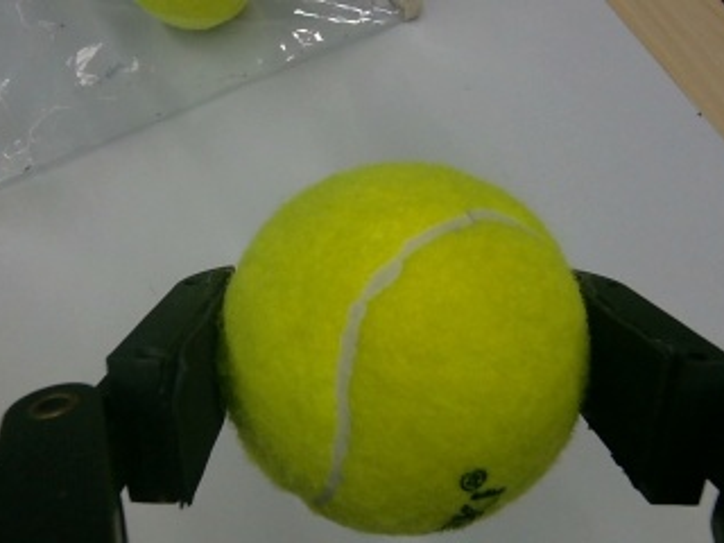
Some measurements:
Please tell me whether the tennis ball @ <406, 345> or the spot at <148, 55> is farther from the camera.
Options: the spot at <148, 55> | the tennis ball @ <406, 345>
the spot at <148, 55>
How much more remote from the camera is the spot at <578, 265> than the spot at <569, 358>?
Options: 372 mm | 178 mm
178 mm
Please compute the straight-line distance between the spot at <299, 186> and the tennis ball @ <406, 345>.
Options: 311 mm | 193 mm
193 mm
What's the distance to the spot at <111, 39> from the camera position?
Options: 423 mm | 246 mm
246 mm
